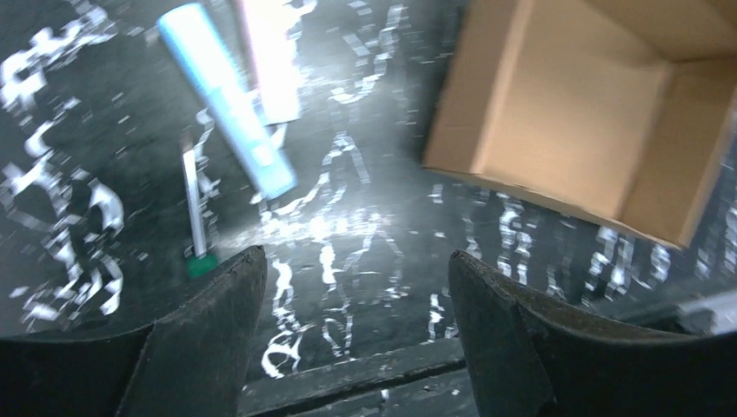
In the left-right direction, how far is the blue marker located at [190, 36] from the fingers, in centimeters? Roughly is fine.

Left 9 centimetres.

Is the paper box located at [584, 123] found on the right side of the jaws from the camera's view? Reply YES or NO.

YES.

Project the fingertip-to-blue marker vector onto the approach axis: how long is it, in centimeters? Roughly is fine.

Roughly 12 centimetres.

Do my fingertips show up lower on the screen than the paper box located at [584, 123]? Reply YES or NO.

YES.

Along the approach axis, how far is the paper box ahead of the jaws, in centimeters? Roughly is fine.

Roughly 21 centimetres.

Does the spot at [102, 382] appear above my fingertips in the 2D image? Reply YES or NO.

NO.

